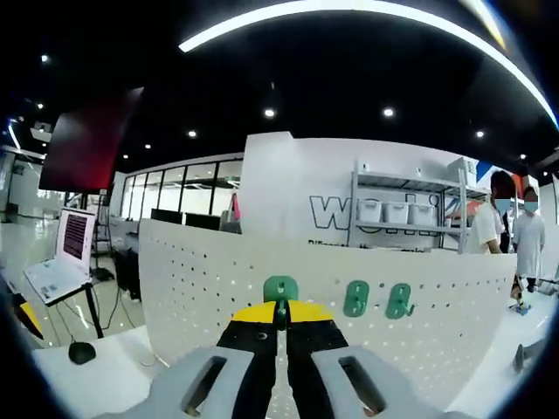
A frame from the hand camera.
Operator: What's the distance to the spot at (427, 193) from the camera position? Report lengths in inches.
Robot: 83.0
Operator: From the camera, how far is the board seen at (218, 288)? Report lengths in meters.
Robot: 0.234
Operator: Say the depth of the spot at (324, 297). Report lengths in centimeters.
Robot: 19.0
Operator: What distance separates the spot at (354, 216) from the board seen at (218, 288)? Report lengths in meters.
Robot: 1.821
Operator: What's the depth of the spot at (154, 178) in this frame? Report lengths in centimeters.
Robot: 467.1
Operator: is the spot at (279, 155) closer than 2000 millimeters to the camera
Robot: No.
